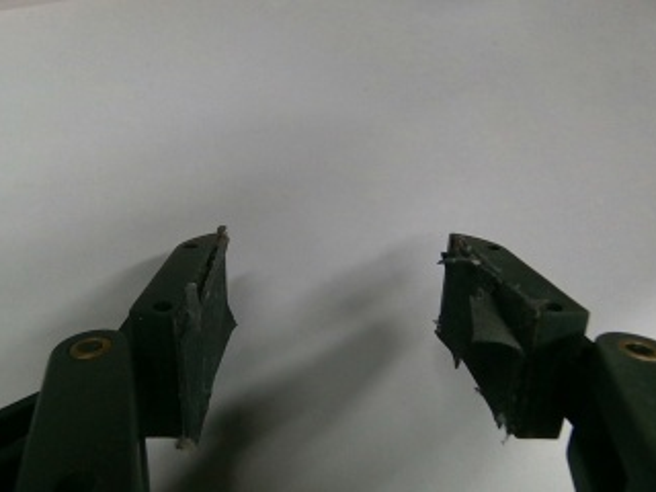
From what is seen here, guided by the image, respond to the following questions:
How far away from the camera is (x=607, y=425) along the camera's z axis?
0.06m

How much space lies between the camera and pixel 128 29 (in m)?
0.14

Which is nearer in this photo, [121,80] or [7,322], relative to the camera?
[7,322]

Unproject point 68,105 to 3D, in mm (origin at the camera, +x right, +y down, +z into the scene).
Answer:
(-74, -40, 122)

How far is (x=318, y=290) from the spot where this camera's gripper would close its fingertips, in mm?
10

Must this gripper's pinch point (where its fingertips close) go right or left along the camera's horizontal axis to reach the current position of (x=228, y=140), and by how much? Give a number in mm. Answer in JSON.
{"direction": "left", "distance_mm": 32}

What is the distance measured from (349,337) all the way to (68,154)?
90 millimetres

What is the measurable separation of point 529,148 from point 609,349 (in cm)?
11.5

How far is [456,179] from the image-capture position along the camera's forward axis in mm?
151

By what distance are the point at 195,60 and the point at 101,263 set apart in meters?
0.07

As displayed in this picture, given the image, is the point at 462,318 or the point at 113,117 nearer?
the point at 462,318

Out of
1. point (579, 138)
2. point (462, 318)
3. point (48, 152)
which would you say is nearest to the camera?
point (462, 318)

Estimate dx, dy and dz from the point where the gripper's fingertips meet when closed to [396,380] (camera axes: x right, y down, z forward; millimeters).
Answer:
(16, 27, 3)

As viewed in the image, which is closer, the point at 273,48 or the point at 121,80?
the point at 121,80

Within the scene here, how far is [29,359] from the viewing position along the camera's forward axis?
3.71 inches

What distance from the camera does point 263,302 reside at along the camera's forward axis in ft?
0.38

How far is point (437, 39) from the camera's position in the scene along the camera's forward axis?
179mm

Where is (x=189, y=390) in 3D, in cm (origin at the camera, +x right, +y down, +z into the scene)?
(-2.2, 2.3, 7.0)

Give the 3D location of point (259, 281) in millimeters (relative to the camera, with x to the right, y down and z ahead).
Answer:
(-18, 9, 117)

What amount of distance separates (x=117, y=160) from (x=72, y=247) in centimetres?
2.8

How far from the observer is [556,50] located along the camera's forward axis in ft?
0.65

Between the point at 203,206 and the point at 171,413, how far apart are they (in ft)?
0.21

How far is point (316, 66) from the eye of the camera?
6.08 inches

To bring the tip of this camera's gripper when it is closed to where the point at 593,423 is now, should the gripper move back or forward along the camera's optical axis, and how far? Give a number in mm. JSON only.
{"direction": "back", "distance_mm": 46}

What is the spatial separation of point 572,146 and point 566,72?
0.133 ft

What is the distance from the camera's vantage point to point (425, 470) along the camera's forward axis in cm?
11.0

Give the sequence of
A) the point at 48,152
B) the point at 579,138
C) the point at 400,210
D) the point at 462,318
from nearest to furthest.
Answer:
1. the point at 462,318
2. the point at 48,152
3. the point at 400,210
4. the point at 579,138
